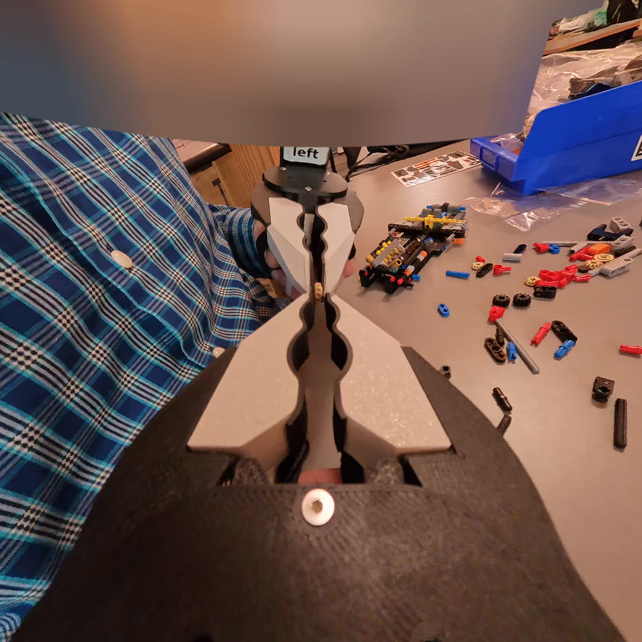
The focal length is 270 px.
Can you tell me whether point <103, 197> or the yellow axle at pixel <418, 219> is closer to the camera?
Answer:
Point <103, 197>.
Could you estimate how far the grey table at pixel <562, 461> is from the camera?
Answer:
5.8 inches.
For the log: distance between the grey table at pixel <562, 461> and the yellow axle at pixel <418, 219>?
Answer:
12.2 inches.
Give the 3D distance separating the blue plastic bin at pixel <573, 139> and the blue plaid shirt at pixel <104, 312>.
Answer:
19.8 inches.
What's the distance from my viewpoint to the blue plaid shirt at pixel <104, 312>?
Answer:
5.3 inches.
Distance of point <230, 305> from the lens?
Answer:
8.4 inches.
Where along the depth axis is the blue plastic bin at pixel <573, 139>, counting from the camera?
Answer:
12.8 inches.
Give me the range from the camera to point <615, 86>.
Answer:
12.1 inches.
